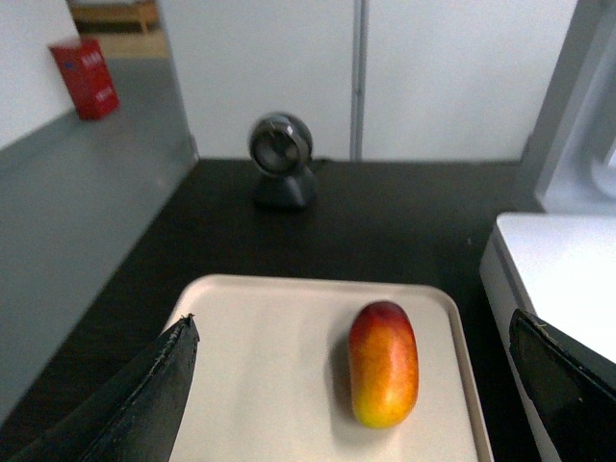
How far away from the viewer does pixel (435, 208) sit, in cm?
57.6 cm
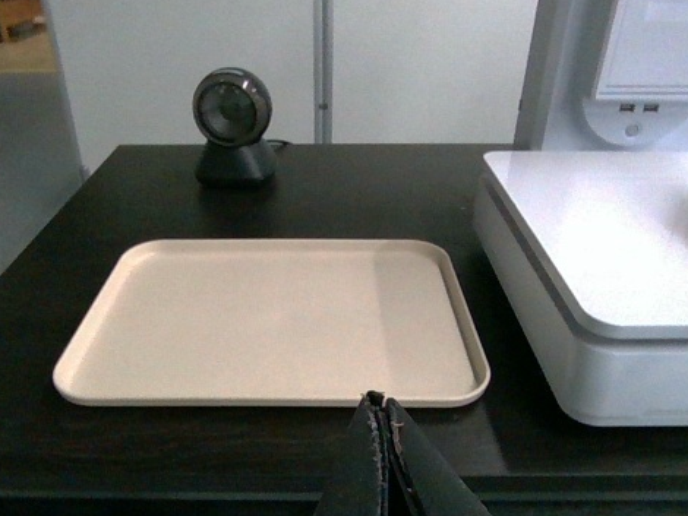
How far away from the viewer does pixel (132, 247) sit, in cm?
55.3 cm
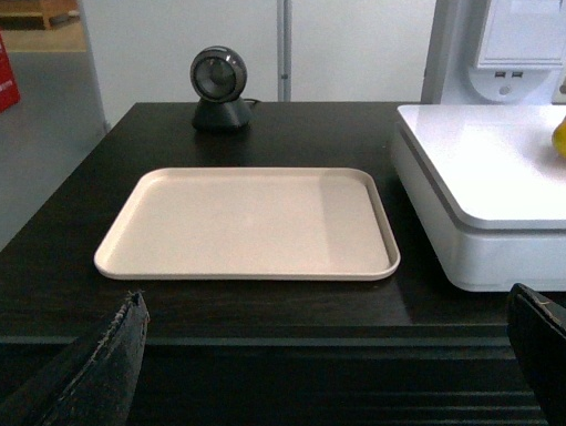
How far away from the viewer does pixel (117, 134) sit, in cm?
74.3 cm
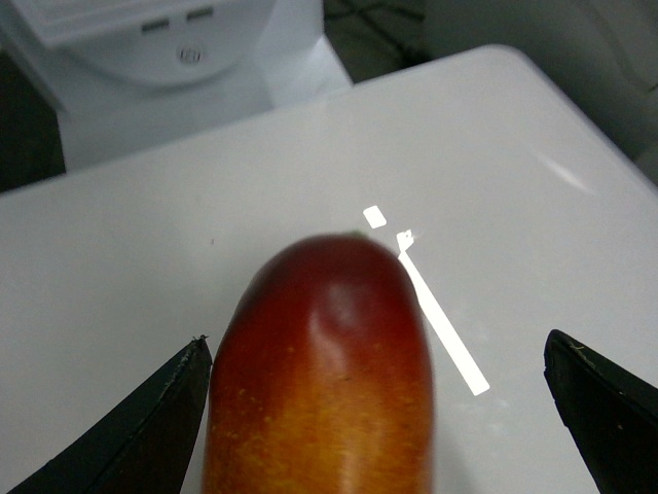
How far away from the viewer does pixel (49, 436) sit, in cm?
14.0 cm
